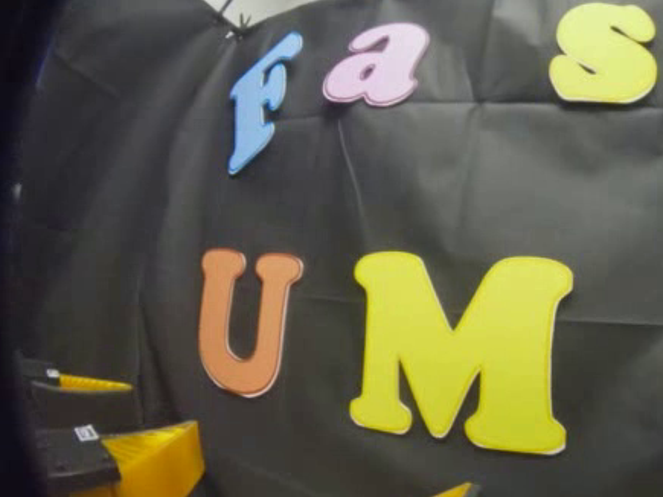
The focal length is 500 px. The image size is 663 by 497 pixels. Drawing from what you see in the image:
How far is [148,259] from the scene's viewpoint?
4.149ft

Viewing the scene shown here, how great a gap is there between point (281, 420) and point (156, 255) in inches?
23.62

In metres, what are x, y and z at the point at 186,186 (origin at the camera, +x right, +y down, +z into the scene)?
(-0.395, -0.183, 1.264)

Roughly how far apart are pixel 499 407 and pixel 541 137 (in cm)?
49.6

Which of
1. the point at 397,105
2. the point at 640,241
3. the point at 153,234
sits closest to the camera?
the point at 640,241

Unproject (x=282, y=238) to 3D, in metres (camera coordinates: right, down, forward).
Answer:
(-0.101, -0.025, 1.019)

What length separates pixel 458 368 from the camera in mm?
733

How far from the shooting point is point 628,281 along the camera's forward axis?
623mm

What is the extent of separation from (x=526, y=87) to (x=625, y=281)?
1.390 feet

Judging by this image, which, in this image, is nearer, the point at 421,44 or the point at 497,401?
the point at 497,401

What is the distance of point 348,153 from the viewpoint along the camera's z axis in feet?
3.089

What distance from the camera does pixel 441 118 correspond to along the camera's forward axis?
85.3 cm

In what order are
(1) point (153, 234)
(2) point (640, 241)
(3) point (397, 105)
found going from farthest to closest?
(1) point (153, 234) > (3) point (397, 105) > (2) point (640, 241)

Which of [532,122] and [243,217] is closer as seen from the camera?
[532,122]

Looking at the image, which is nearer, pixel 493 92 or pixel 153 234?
pixel 493 92

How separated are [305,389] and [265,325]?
0.162 m

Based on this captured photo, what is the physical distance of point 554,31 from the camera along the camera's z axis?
0.797m

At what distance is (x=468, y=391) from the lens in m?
0.721

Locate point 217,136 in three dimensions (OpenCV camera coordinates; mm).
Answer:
(-324, -322, 1264)

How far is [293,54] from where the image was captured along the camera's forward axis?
114.7 cm

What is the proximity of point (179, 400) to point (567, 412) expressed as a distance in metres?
0.921

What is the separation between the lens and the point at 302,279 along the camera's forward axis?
3.151 feet

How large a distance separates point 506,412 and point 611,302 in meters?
0.246
